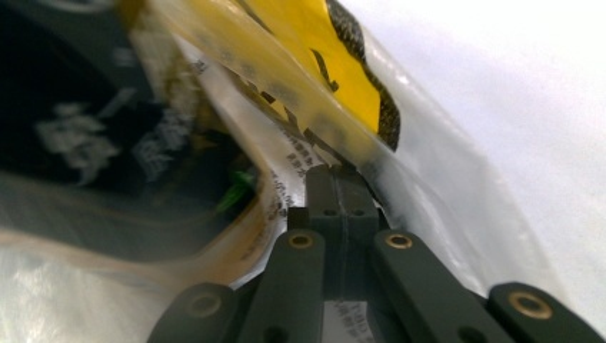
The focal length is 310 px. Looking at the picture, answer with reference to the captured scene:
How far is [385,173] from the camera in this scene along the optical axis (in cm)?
9.7

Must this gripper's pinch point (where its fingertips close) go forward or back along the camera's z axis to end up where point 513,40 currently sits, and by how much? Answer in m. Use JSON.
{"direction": "forward", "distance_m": 0.028}

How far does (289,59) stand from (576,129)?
114 mm

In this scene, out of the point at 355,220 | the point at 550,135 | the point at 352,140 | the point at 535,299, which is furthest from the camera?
the point at 550,135

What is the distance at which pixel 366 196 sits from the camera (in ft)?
0.29

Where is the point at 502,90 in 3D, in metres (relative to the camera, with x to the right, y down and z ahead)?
(0.085, -0.034, 0.131)

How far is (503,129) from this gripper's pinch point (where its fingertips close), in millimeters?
77

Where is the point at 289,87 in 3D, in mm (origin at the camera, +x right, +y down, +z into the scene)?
(-4, -26, 98)

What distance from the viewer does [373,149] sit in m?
0.10

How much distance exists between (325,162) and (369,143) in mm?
20

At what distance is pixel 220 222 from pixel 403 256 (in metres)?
0.07

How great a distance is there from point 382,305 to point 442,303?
1.9 cm

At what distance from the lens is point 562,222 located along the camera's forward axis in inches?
4.35

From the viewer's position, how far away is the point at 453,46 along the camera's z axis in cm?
14.3

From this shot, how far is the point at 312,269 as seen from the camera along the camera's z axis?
0.201ft

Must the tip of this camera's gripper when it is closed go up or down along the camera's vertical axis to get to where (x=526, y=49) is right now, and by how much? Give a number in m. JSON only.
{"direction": "up", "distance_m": 0.061}

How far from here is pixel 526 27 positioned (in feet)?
0.47

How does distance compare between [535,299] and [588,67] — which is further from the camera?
[588,67]

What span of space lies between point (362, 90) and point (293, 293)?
0.214 feet

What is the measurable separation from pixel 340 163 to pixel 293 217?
31 mm

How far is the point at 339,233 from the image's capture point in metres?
0.08

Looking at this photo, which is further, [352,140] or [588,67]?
[588,67]

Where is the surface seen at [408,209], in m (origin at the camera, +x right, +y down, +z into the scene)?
(0.033, 0.012, 0.096)

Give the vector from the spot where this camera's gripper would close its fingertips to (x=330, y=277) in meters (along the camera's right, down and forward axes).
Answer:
(-0.002, 0.021, -0.033)

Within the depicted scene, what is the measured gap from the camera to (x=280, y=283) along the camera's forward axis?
0.06 metres

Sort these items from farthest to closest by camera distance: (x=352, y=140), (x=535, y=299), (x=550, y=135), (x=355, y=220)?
(x=550, y=135) → (x=352, y=140) → (x=355, y=220) → (x=535, y=299)
